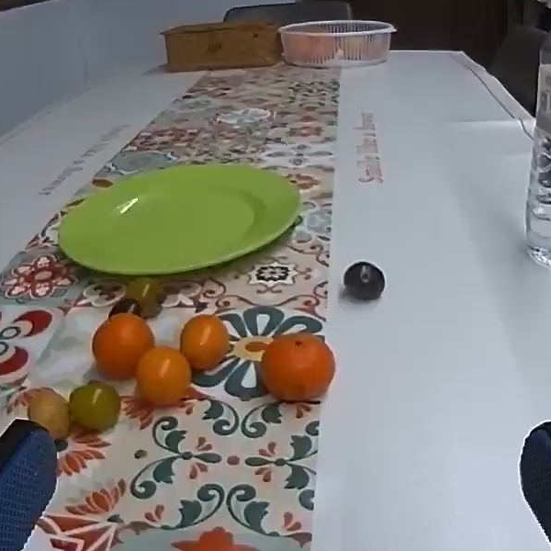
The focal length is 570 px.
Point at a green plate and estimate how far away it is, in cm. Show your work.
Location: (181, 217)
Edges: (59, 241), (299, 197)
Apparent span = sqrt((299 - 59)**2 + (241 - 197)**2) = 244 px
Physical span ~ 21.6 cm
Distance = focal length * physical span / apparent span = 570 * 21.6 / 244 = 50.5 cm
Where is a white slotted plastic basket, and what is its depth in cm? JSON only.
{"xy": [309, 43], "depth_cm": 115.3}
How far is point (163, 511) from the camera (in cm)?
24.7
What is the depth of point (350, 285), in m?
0.389
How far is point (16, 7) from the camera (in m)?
1.614
